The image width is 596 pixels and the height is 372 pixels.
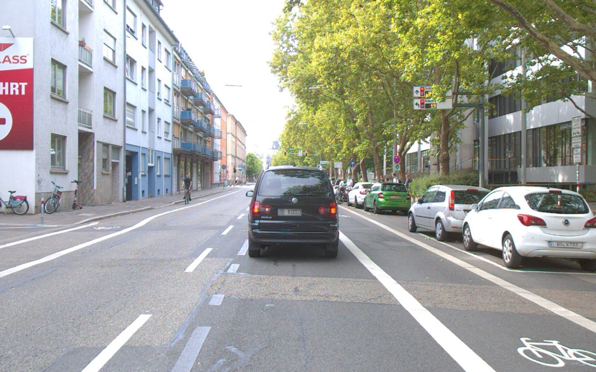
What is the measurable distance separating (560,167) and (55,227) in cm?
3721

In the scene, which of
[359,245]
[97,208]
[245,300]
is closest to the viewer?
[245,300]

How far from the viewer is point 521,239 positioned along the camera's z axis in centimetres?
1044

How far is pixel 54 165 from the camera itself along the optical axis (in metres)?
25.9

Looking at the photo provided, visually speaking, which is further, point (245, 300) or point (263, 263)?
point (263, 263)

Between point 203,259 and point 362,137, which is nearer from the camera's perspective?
point 203,259

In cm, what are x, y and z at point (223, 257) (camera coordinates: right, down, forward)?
(-140, 129, 1093)

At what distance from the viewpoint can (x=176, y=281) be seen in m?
8.47

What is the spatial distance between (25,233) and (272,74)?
1590 inches

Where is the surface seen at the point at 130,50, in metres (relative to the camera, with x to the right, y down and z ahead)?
(-10.24, -7.86, 35.06)

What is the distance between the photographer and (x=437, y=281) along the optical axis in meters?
8.90

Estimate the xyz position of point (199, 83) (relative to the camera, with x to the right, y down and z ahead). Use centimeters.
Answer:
(-1132, -1116, 6605)

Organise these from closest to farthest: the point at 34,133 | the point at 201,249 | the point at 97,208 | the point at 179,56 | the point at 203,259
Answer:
the point at 203,259
the point at 201,249
the point at 34,133
the point at 97,208
the point at 179,56

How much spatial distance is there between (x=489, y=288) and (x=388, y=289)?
5.04ft

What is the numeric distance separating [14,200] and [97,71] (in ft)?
31.3

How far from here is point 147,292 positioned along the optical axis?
7.61m

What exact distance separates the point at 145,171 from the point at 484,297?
1357 inches

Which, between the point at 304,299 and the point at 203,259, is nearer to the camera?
the point at 304,299

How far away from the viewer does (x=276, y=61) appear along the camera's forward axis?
51.0 meters

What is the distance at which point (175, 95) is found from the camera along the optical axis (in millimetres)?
51561

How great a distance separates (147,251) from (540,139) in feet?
170

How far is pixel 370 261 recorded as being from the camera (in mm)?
10865

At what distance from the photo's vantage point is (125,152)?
3383cm
